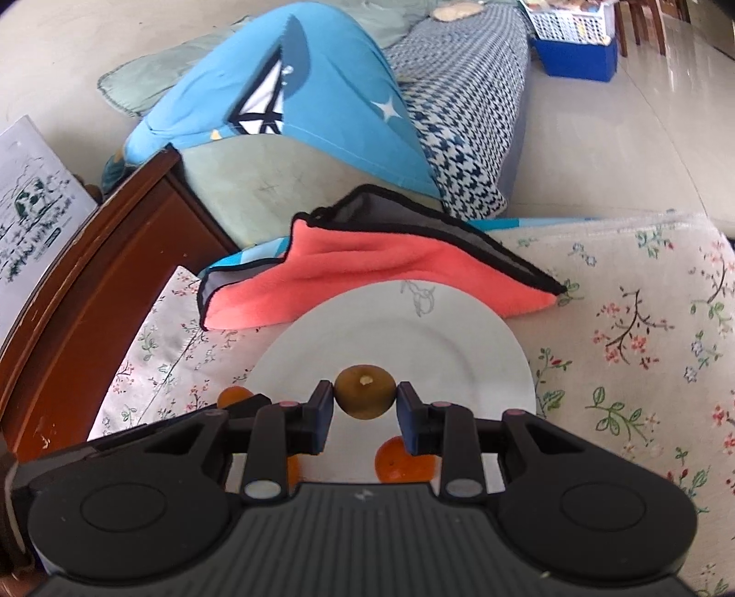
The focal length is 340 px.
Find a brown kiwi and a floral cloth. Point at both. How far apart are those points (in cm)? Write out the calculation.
Brown kiwi: at (363, 388), depth ≈ 13.6 cm
Floral cloth: at (631, 353), depth ≈ 15.2 cm
Offset in the image plane ≈ 15.6 cm
Depth offset = 15.2 - 13.6 = 1.6 cm
Distance = sqrt(offset in the image plane^2 + depth offset^2) = sqrt(15.6^2 + 1.6^2) = 15.7 cm
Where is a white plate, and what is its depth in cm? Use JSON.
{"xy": [430, 334], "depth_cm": 21.7}
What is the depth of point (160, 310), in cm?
37.5
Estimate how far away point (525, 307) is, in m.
0.20
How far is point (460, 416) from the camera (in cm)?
9.0
